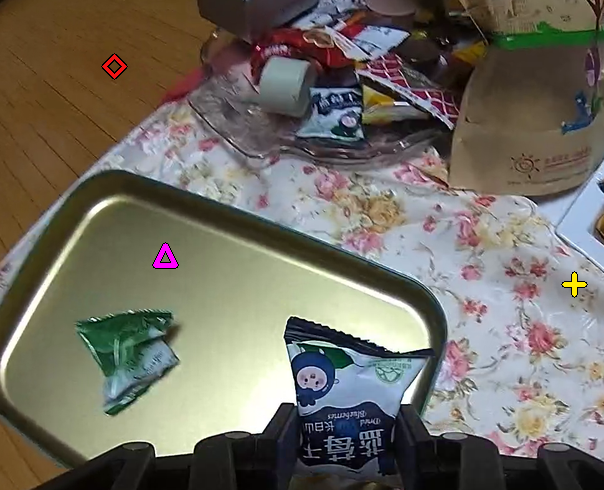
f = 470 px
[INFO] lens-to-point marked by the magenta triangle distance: 33.8 cm.
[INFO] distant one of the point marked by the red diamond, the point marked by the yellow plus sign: The point marked by the red diamond.
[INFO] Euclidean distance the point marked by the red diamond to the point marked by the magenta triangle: 77.0 cm.
